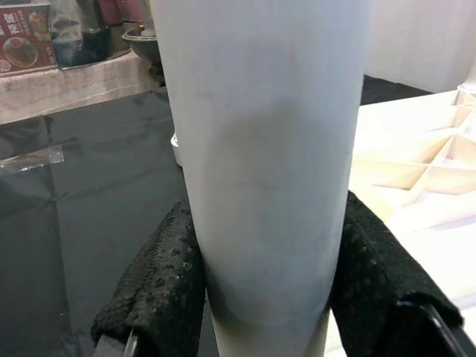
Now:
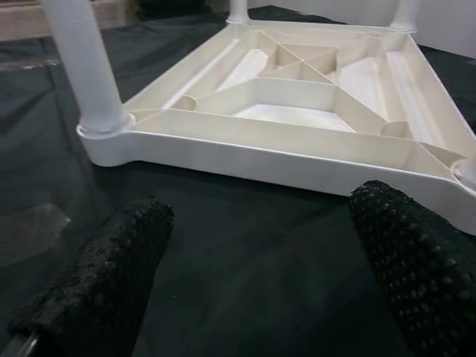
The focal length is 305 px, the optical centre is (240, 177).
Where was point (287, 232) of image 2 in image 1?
out of view
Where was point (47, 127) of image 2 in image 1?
[31, 295]
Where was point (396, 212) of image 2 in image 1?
on the gripper
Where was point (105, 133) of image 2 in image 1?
out of view
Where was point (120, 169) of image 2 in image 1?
out of view
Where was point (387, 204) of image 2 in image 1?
on the gripper
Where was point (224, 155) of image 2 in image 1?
out of view
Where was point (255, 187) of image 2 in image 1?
out of view
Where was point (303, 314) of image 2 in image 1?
out of view
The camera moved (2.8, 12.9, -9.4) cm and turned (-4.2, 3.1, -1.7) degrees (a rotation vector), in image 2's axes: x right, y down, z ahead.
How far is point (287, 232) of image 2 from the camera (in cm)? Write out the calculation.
Match in image 1: out of view, so can't triangulate
Depth by eye ≈ 21.0 cm
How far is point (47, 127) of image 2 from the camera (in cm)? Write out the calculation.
Match in image 1: (31, 295)
Lens distortion: small
Without the rotation = (31, 295) rotated by (4.2, -3.1, 1.7) degrees = (8, 268)
Shift in y = 268 - 127 = 141 px
Pixels from centre = 268 - 177 = 91 px
Depth = (focal length * move down - pixels from centre * move ahead) / shift = (305 * 12.9 - 91 * (-9.4)) / 141 = (3934.5 - (-855.4)) / 141 = 4789.9 / 141 = 34.0 cm
